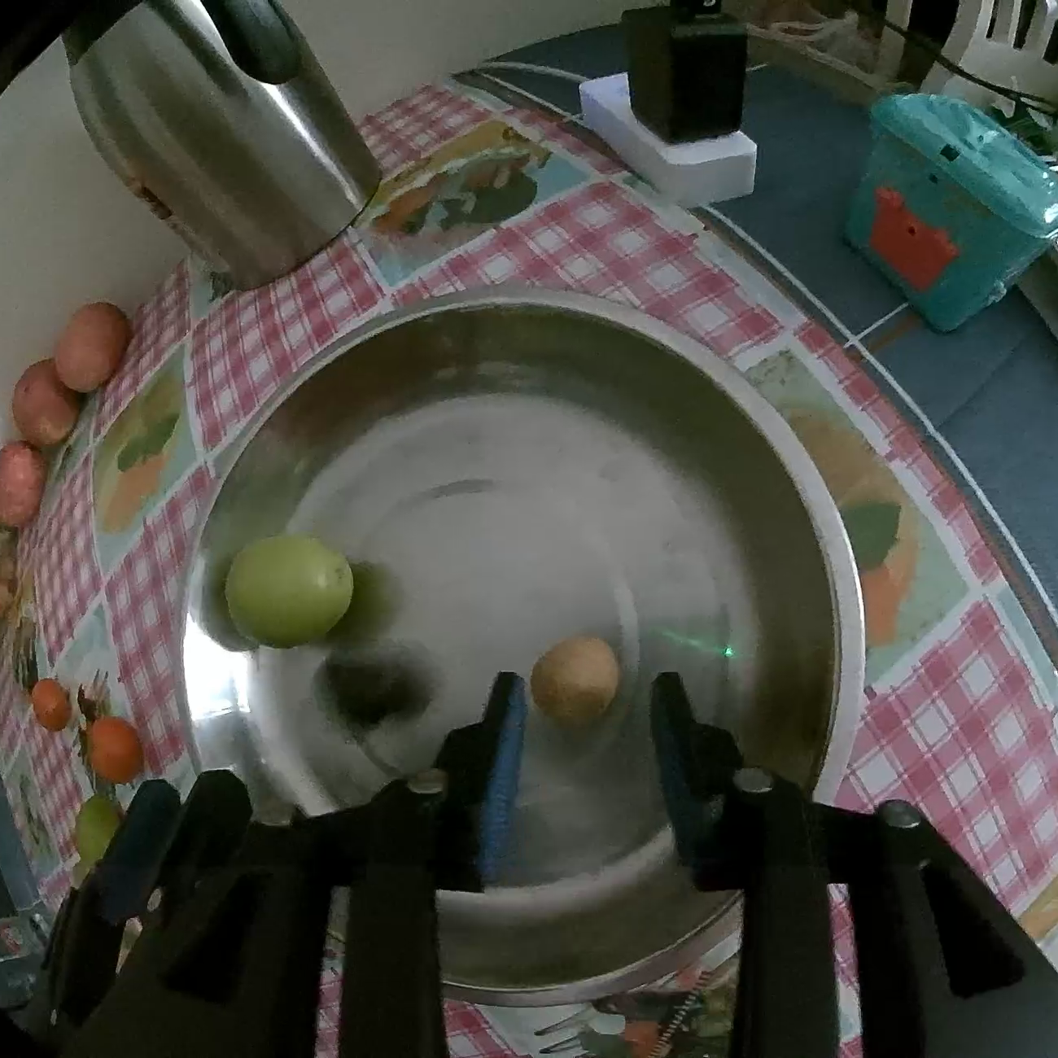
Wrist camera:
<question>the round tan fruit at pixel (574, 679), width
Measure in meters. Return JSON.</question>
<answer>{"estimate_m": 0.026}</answer>
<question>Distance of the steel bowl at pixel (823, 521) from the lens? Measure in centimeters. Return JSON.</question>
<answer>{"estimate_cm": 12.0}</answer>
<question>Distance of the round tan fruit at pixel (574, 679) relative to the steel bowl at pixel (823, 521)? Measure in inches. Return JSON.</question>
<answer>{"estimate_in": 3.1}</answer>
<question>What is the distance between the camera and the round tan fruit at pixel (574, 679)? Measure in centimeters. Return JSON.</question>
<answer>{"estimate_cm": 12.9}</answer>
